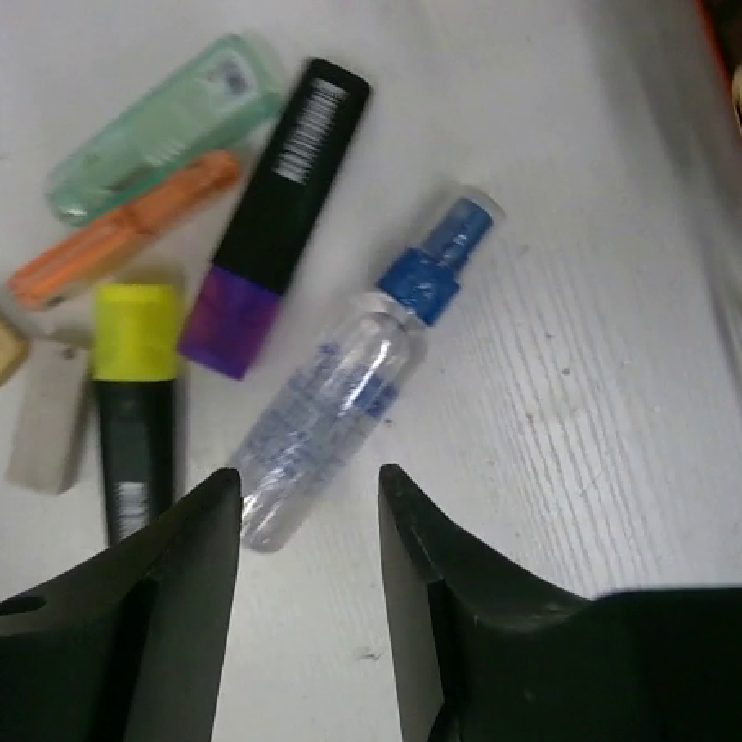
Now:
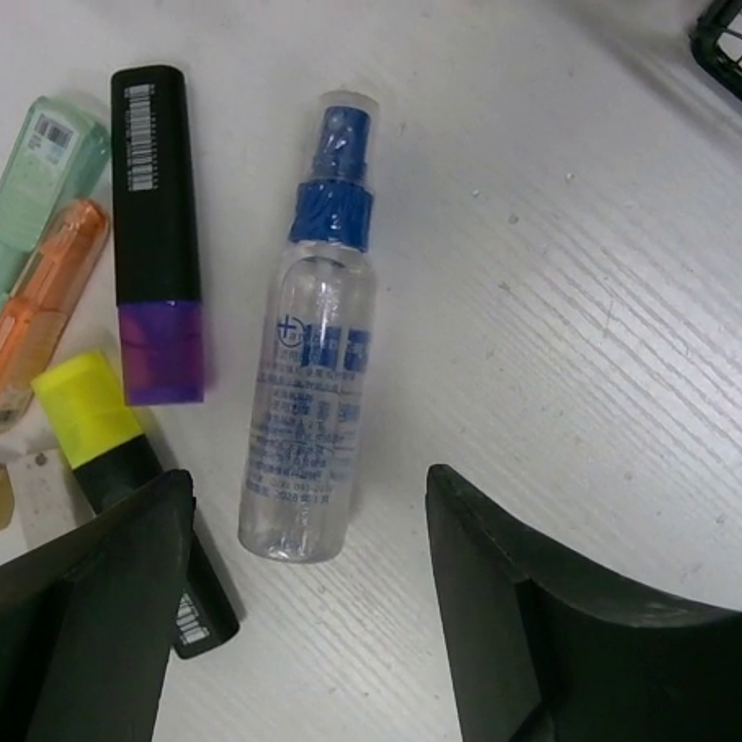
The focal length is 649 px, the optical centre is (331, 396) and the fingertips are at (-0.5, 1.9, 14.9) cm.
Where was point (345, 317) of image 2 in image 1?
[389, 373]
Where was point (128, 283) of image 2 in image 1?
[230, 251]
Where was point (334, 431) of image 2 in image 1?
[331, 455]
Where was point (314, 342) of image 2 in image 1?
[356, 380]
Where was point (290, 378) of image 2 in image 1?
[319, 400]
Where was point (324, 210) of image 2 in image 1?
[415, 279]
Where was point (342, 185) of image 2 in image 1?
[441, 268]
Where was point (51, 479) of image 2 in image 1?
[70, 375]
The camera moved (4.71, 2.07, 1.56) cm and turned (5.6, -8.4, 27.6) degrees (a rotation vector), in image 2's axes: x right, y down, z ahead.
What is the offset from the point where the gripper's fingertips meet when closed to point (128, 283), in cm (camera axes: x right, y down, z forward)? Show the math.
Same point in image 1: (230, 251)
Lens distortion: small
Without the rotation = (230, 251) rotated by (-5.6, 8.4, -27.6) degrees = (284, 355)
Parallax in x = 284 - 128 = 156 px
Pixels from centre = 284 - 331 = -47 px
Depth = (focal length × move right - pixels from centre × move ahead) / parallax = (649 × 4.71 - (-47) × 1.56) / 156 = (3056.79 - (-73.32)) / 156 = 3130.11 / 156 = 20.1 cm
Right of the camera = (x - centre x) × depth / focal length = (128 - 331) × 20.1 / 649 = -6.3 cm
Down from the camera = (y - centre y) × depth / focal length = (283 - 396) × 20.1 / 649 = -3.5 cm
From the fingertips = (right, down, depth) - fingertips = (-6.3, -3.5, 20.1) - (-0.5, 1.9, 14.9) = (-5.8, -5.4, 5.2) cm
Is that point where the fingertips would close? no
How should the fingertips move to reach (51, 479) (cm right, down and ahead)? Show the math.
Same point in image 1: (70, 375)
Lens distortion: small
Without the rotation = (70, 375) rotated by (-5.6, 8.4, -27.6) degrees = (203, 533)
Parallax in x = 203 - 51 = 152 px
Pixels from centre = 203 - 331 = -128 px
Depth = (focal length × move right - pixels from centre × move ahead) / parallax = (649 × 4.71 - (-128) × 1.56) / 152 = (3056.79 - (-199.68)) / 152 = 3256.47 / 152 = 21.4 cm
Right of the camera = (x - centre x) × depth / focal length = (51 - 331) × 21.4 / 649 = -9.2 cm
Down from the camera = (y - centre y) × depth / focal length = (479 - 396) × 21.4 / 649 = 2.7 cm
From the fingertips = (right, down, depth) - fingertips = (-9.2, 2.7, 21.4) - (-0.5, 1.9, 14.9) = (-8.7, 0.8, 6.5) cm
Is that point where the fingertips would close? no
